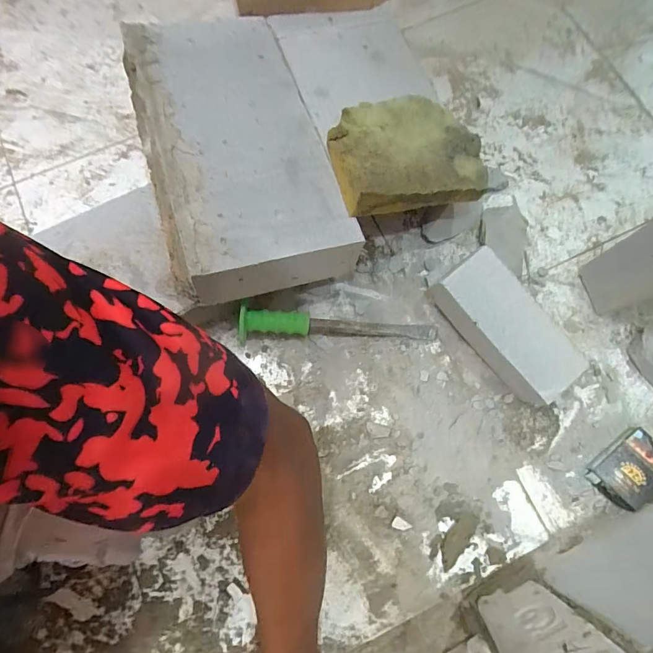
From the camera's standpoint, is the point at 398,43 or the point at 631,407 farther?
the point at 398,43

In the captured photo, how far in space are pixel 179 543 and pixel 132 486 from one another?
1.394 feet

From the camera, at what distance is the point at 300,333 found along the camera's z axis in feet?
1.88

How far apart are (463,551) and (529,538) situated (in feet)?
0.29

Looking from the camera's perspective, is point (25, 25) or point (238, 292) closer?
point (238, 292)

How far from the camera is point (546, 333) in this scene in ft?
1.67

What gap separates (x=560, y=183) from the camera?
651 mm

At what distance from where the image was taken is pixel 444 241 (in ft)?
2.05

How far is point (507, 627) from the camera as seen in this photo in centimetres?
42.4

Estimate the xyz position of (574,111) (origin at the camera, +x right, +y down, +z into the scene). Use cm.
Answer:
(41.3, -35.8, 68.4)

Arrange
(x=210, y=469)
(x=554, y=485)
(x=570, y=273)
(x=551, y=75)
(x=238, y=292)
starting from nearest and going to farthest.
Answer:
(x=210, y=469) → (x=238, y=292) → (x=554, y=485) → (x=570, y=273) → (x=551, y=75)

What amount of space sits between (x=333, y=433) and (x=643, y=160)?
651mm

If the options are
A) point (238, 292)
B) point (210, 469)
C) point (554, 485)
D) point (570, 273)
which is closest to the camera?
point (210, 469)

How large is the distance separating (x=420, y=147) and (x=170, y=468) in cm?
47.6

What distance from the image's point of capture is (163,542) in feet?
1.75

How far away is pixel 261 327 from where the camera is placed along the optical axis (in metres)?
0.56

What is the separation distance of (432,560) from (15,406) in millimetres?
524

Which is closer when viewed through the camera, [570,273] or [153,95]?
[153,95]

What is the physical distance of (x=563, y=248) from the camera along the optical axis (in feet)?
2.05

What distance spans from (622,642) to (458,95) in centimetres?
74.2

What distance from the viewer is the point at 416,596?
0.51 m

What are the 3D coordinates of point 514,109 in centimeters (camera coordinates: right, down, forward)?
(31.3, -36.1, 68.3)

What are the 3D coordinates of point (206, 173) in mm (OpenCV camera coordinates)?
(-142, -181, 486)
